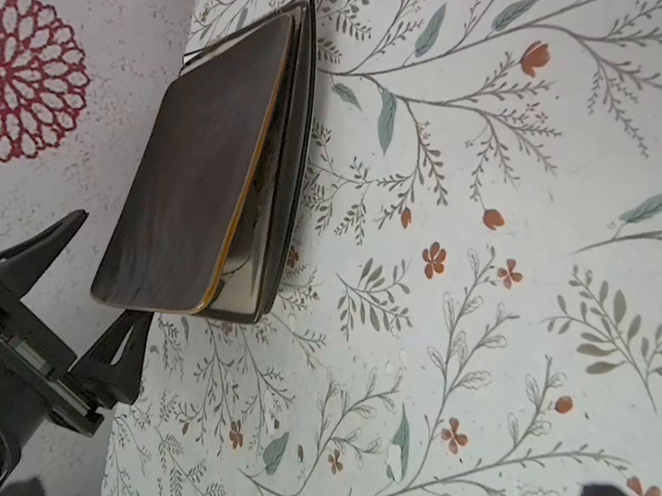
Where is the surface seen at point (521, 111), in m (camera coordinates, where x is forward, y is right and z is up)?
(0.273, 0.091, 0.062)

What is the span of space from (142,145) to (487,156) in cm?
49.3

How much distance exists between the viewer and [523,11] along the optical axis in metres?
0.280

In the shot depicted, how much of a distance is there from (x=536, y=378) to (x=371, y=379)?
0.329ft

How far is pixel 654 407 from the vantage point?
0.708 ft

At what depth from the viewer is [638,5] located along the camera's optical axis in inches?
9.29

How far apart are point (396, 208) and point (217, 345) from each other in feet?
0.680

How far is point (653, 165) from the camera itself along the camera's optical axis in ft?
0.736

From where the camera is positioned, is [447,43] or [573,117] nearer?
[573,117]

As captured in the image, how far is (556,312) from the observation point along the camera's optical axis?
0.248m

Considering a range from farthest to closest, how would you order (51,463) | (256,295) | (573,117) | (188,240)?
(51,463) > (188,240) > (256,295) > (573,117)

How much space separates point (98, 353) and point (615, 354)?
0.331 metres

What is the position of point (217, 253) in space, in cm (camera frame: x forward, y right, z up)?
(37.3, -7.4, -0.2)

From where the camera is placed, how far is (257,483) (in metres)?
0.396

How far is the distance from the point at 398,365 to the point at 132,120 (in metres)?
0.480

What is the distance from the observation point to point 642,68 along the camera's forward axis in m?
0.232

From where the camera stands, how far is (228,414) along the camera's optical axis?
0.435 meters

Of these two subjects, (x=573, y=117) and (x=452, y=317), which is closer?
(x=573, y=117)

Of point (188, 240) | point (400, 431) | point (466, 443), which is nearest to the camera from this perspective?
point (466, 443)

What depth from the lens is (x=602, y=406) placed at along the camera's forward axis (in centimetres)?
22.9

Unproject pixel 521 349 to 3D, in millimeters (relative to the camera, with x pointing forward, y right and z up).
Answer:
(258, 83, -40)

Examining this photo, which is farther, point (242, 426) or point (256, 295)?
point (242, 426)

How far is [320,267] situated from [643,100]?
8.16 inches
